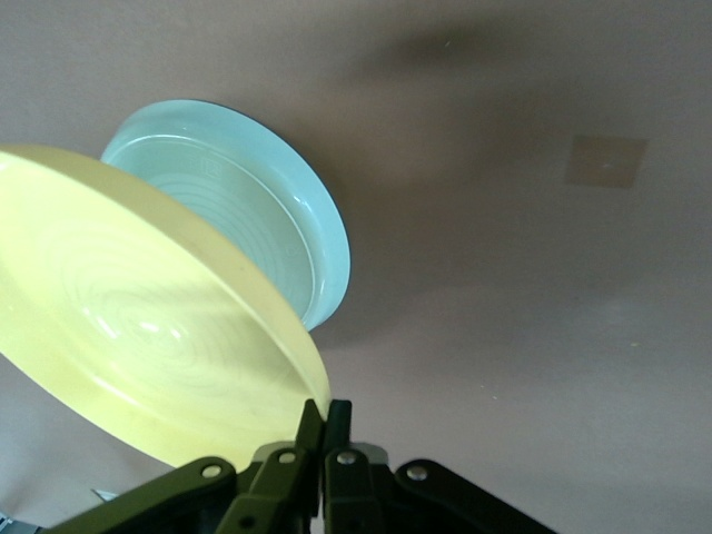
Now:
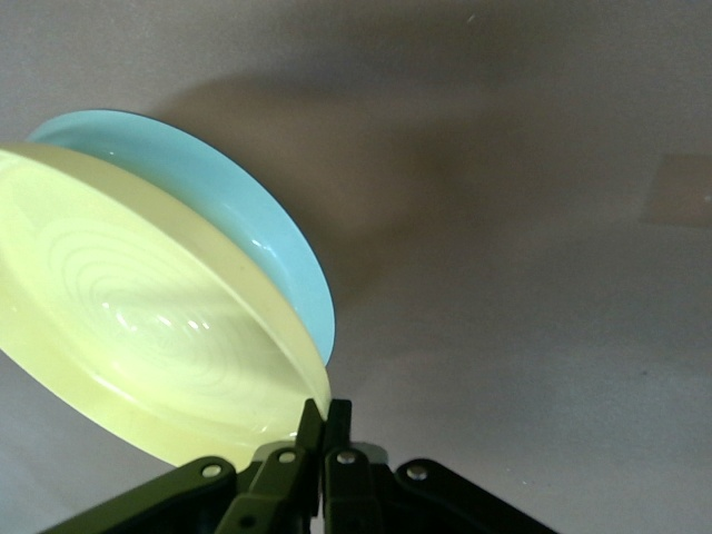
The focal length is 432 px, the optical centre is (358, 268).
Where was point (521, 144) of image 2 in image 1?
[483, 127]
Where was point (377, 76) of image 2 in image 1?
[386, 79]
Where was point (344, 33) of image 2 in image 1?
[364, 50]
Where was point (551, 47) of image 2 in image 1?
[500, 63]
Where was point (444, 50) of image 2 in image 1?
[431, 63]
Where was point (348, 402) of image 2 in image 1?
on the gripper
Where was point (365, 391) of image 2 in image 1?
[372, 321]
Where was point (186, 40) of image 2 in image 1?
[253, 52]
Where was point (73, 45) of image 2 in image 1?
[170, 53]
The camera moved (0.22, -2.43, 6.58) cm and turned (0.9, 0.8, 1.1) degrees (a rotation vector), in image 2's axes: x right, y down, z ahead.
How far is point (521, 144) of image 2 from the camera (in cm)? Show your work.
Same point in image 1: (483, 127)
Lens distortion: small
Corrected for the turn = (483, 127) rotated by (-0.9, -0.8, -1.1) degrees = (473, 133)
Disparity in x = 473 - 521 = -48 px
Pixels from centre = 473 - 358 = 115 px
Depth = (focal length * move right - pixels from centre * move ahead) / disparity = (432 * 0.22 - 115 * 6.58) / (-48) = (95.04 - 756.7) / (-48) = -661.66 / (-48) = 13.8 cm
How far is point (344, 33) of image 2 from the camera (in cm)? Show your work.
Same point in image 1: (364, 50)
Lens distortion: small
Corrected for the turn = (364, 50) rotated by (-0.9, -0.8, -1.1) degrees = (354, 58)
Disparity in y = 58 - 33 = 25 px
Pixels from centre = 58 - 268 = -210 px
Depth = (focal length * move down - pixels from centre * move ahead) / disparity = (432 * (-2.43) - (-210) * 6.58) / 25 = (-1049.76 - (-1381.8)) / 25 = 332.04 / 25 = 13.3 cm
